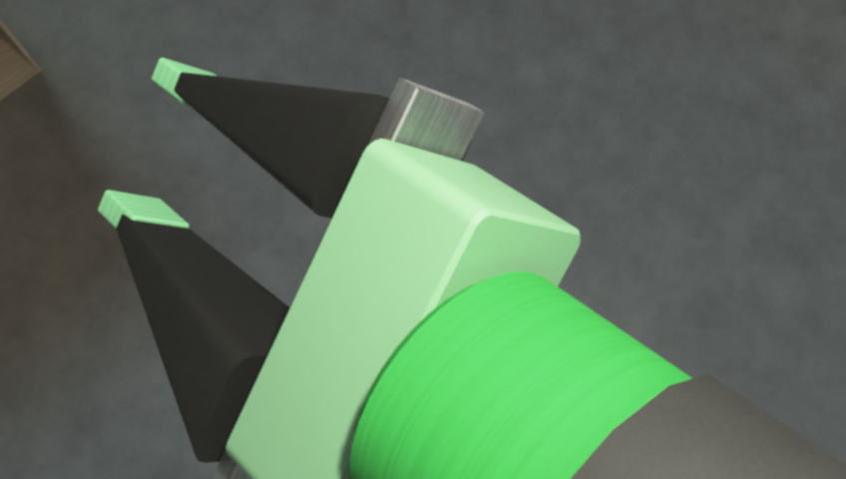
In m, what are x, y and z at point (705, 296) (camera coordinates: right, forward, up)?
(0.389, 1.349, -0.079)

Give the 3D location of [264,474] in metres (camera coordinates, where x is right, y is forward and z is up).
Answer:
(-0.032, 0.198, -0.047)

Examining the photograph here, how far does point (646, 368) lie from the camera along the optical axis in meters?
0.164

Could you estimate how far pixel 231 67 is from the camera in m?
1.453

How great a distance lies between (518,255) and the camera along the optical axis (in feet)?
0.618

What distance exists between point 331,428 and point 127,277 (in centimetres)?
123.4

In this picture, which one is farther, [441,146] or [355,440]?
[441,146]

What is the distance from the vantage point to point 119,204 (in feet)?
0.842

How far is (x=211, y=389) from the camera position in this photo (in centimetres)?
21.1

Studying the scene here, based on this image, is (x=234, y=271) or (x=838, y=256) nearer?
(x=234, y=271)

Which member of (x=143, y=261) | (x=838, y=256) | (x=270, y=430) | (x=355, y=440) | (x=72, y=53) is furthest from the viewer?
(x=72, y=53)

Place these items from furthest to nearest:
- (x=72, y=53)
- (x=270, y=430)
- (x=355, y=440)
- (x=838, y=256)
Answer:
1. (x=72, y=53)
2. (x=838, y=256)
3. (x=270, y=430)
4. (x=355, y=440)

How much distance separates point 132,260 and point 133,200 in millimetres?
23

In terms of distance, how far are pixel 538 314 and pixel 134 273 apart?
0.118 metres

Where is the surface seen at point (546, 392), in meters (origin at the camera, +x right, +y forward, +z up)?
(0.020, 0.158, -0.025)

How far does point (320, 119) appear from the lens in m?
0.200

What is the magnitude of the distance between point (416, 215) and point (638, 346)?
46 mm

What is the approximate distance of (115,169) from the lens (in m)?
1.406

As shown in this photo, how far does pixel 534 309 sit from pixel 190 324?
87 mm

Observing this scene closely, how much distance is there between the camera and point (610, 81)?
144.6cm

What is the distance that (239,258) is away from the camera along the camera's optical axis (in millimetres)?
1366

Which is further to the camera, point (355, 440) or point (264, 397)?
point (264, 397)

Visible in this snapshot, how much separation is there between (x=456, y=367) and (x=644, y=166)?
128.6 cm
